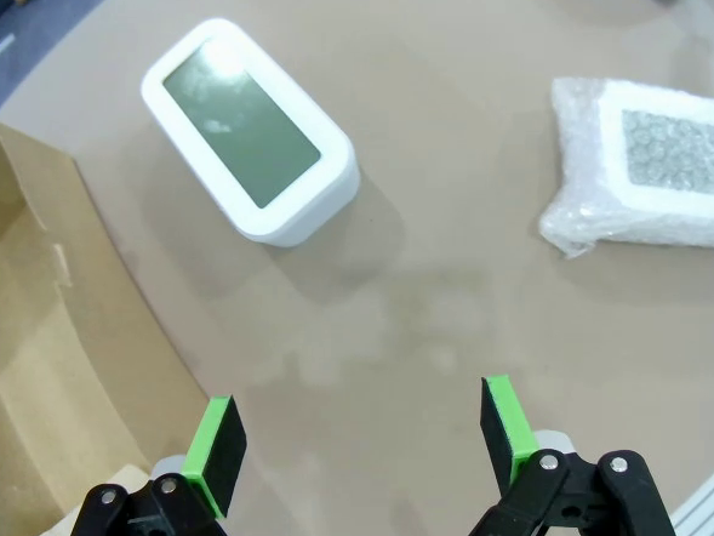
Between the open cardboard box near (35, 352) and the clock near (250, 131), which is further from where the shot was taken?
The open cardboard box.
What's the range from the camera to the spot at (126, 12)? Use cm.
29.3 centimeters.
the depth at the spot at (479, 297)? Use cm.
23.7 centimeters.
Can you tell how far the spot at (121, 507) is from the camera? Use cm.
8.4 centimeters.
If I'm looking through this camera, how far away is the spot at (613, 404)? Use cm.
22.1 centimeters.
how far the open cardboard box near (35, 352) from the clock near (250, 131)
Use cm.
24.0 centimeters.
